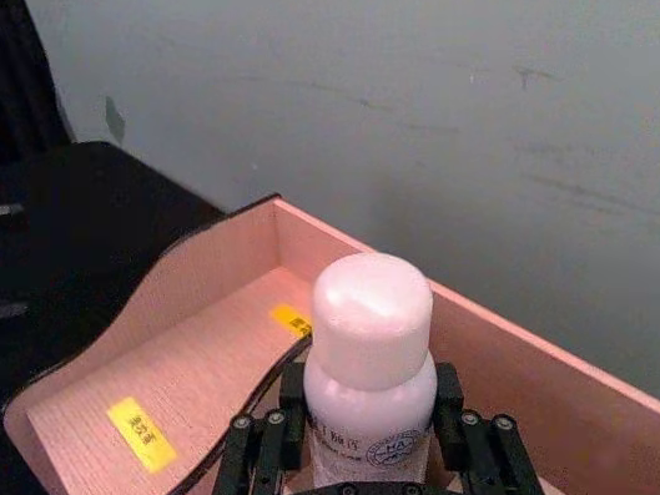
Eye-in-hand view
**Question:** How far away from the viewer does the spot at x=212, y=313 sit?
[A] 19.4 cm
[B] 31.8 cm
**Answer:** B

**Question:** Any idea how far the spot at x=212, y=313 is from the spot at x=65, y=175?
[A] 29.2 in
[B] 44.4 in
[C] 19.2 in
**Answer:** C

